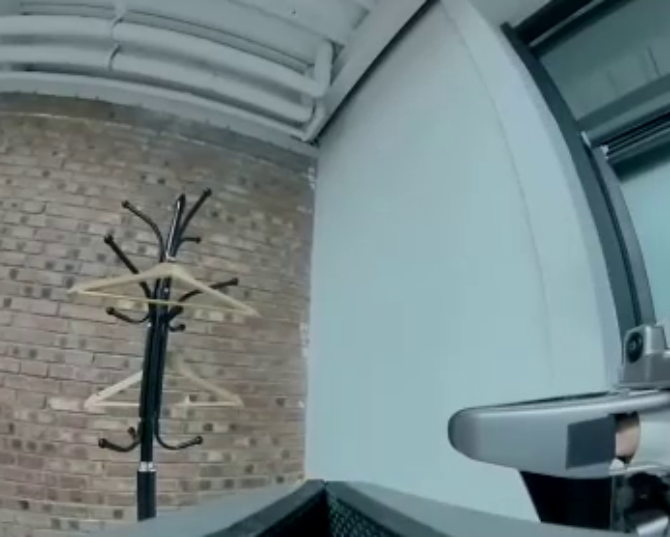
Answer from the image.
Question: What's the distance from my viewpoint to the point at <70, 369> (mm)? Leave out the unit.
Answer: 773

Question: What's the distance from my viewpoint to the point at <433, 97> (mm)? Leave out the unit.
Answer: 940

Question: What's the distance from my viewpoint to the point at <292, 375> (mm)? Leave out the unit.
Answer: 1204

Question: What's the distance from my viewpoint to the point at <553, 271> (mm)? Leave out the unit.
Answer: 493

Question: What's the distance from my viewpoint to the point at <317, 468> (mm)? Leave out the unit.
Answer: 970

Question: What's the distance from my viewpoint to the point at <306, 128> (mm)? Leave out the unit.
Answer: 1489

